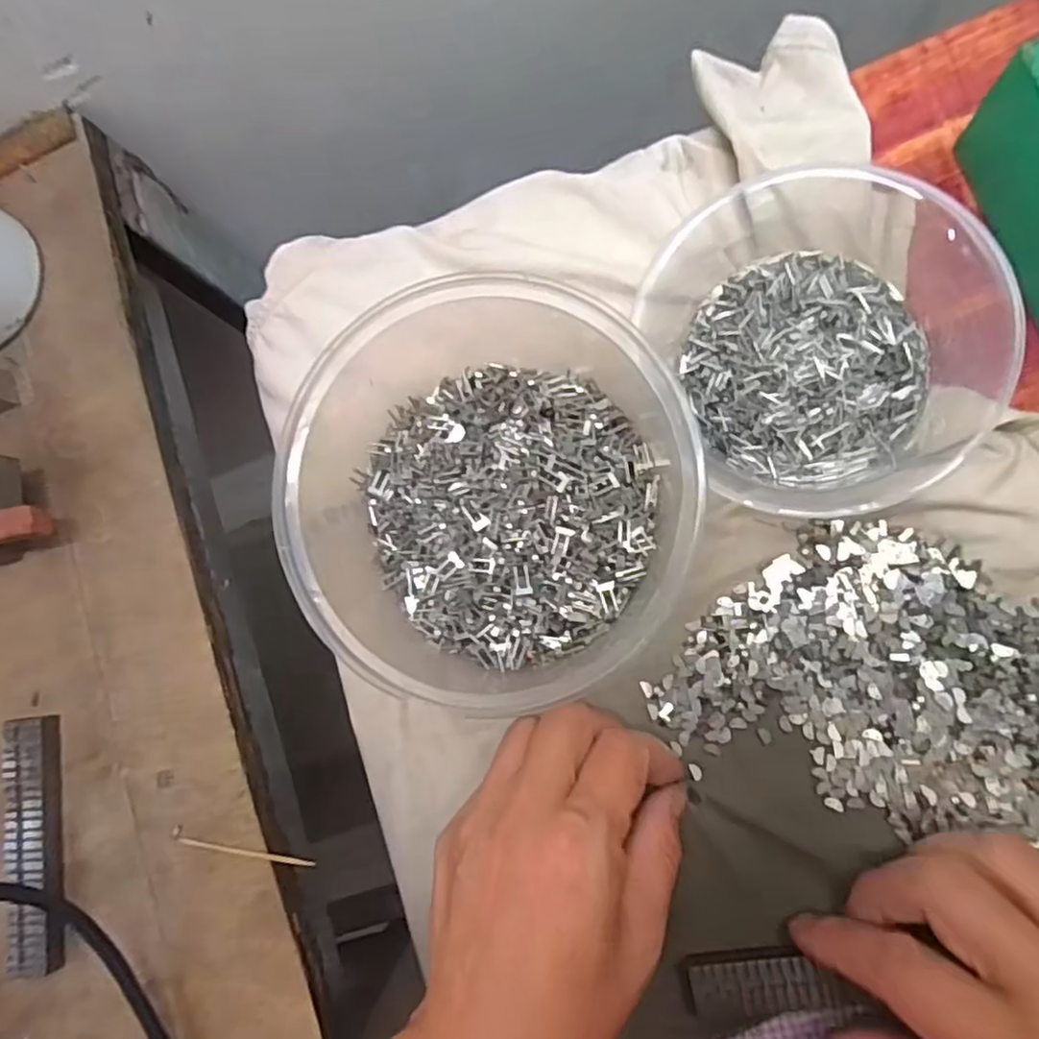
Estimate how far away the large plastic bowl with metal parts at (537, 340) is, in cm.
25.0
